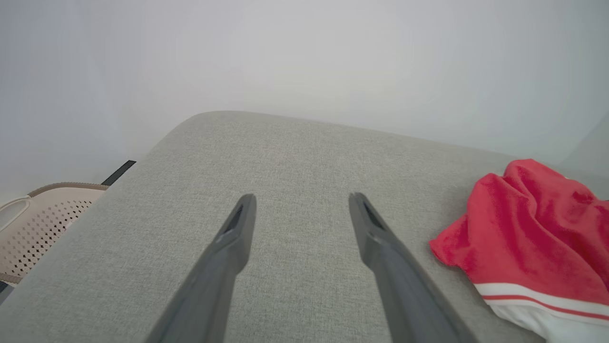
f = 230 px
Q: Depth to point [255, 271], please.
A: 0.210 m.
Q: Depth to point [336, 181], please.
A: 0.312 m.
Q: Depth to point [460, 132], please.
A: 0.627 m.
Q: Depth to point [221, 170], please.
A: 0.322 m.
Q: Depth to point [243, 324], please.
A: 0.182 m.
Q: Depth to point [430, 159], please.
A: 0.379 m.
